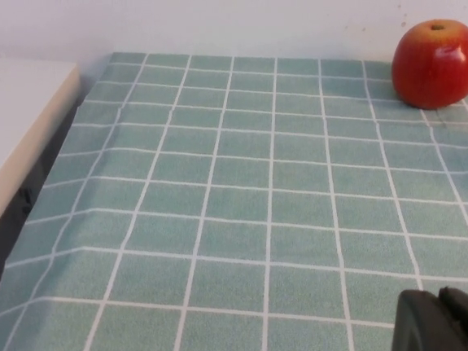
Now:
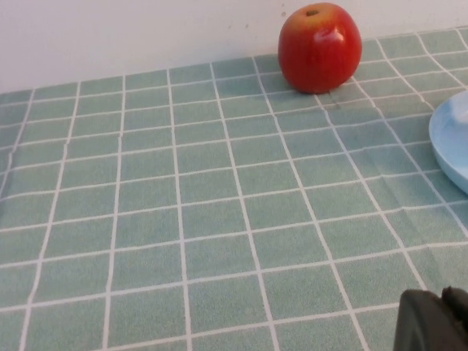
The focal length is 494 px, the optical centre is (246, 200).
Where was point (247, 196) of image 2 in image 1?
[338, 194]
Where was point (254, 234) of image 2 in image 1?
[341, 233]
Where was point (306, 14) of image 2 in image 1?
[431, 27]
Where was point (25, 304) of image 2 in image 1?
[118, 249]
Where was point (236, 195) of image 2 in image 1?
[327, 191]
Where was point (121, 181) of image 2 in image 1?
[218, 155]
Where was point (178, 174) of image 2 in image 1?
[273, 160]
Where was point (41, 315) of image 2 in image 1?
[131, 262]
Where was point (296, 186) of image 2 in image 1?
[390, 195]
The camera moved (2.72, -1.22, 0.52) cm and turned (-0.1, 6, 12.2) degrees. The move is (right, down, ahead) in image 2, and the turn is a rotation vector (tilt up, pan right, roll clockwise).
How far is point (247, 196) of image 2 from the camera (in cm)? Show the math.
Same point in image 1: (338, 194)
Lens distortion: small
Without the rotation = (338, 194) rotated by (0.1, -6, -12.2) degrees = (282, 180)
Disparity in x = 282 − 247 = 35 px
Pixels from centre = 282 − 246 = 36 px
Depth = (focal length × move right − pixels from centre × move ahead) / disparity = (494 × 2.72 − 36 × 0.52) / 35 = (1343.68 − 18.72) / 35 = 1324.96 / 35 = 37.9 cm
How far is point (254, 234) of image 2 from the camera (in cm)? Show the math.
Same point in image 1: (341, 233)
Lens distortion: small
Without the rotation = (341, 233) rotated by (0.1, -6, -12.2) degrees = (293, 217)
Disparity in x = 293 − 254 = 39 px
Pixels from centre = 293 − 246 = 47 px
Depth = (focal length × move right − pixels from centre × move ahead) / disparity = (494 × 2.72 − 47 × 0.52) / 39 = (1343.68 − 24.44) / 39 = 1319.24 / 39 = 33.8 cm
